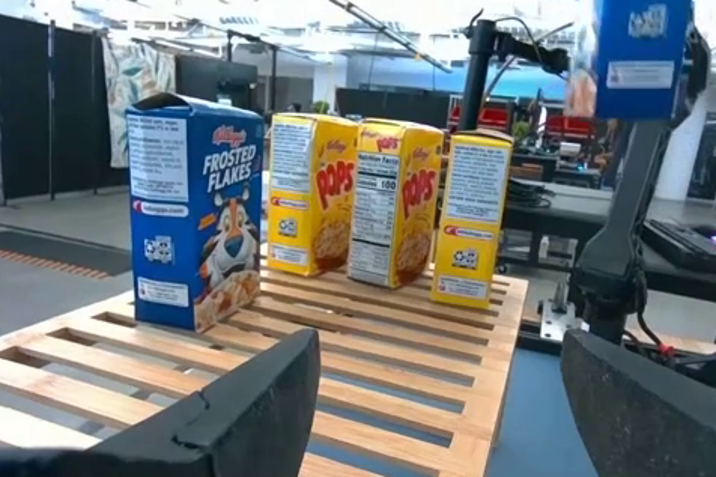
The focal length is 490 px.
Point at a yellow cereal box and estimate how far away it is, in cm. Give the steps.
Position in the image: (473, 206)
Edge pixels: (458, 304), (483, 132)
Size in pixels = sqrt((483 - 458)^2 + (304 - 132)^2) = 174 px
True size: about 12.2 cm
Distance from the camera = focal length * true size / size in pixels = 490 * 12.2 / 174 = 34.4 cm
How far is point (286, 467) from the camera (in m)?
0.085
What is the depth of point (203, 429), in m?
0.062
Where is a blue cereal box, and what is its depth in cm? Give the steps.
Position in the image: (194, 145)
Edge pixels: (194, 100), (194, 328)
Size in pixels = 328 - 100 = 228 px
True size: about 12.1 cm
Distance from the camera = focal length * true size / size in pixels = 490 * 12.1 / 228 = 26.0 cm
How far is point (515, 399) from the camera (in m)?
0.567
